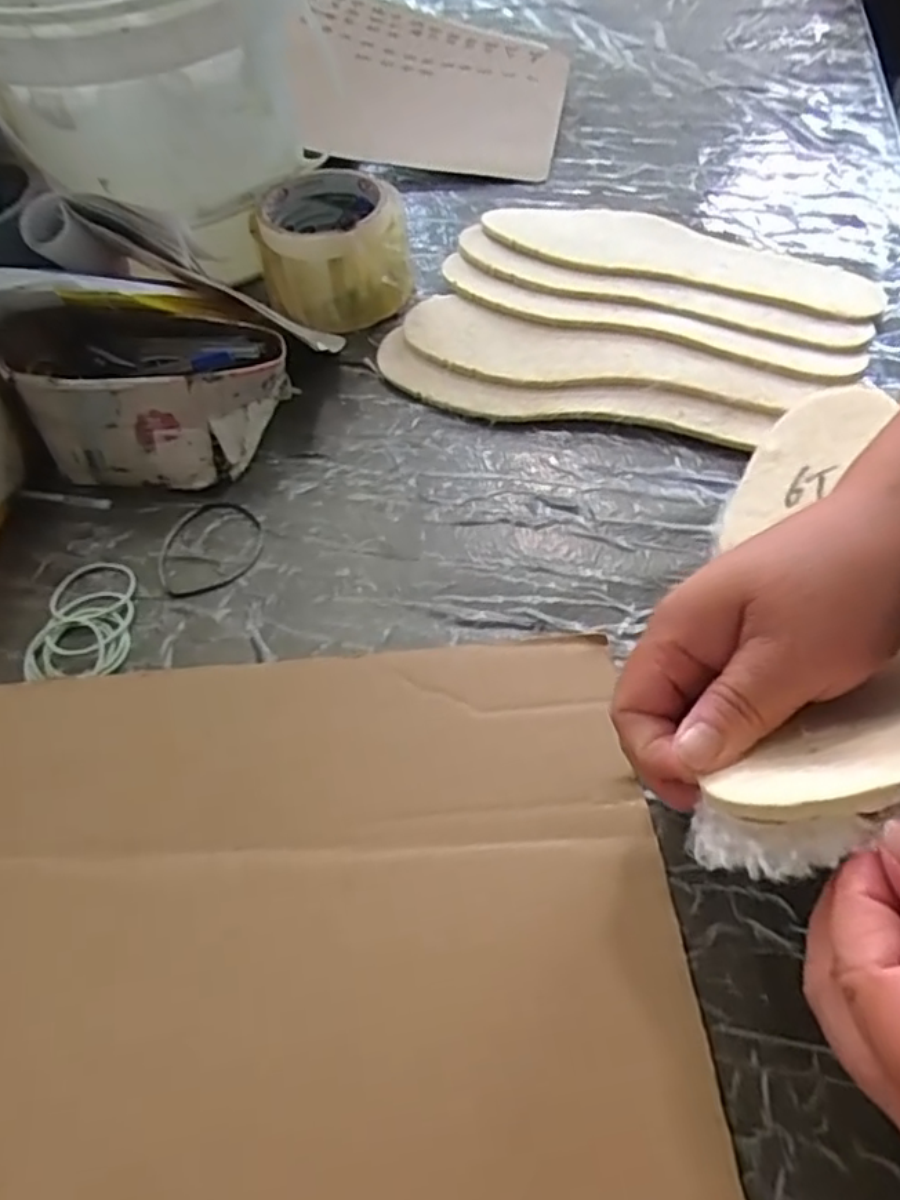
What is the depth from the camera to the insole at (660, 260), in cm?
57.0
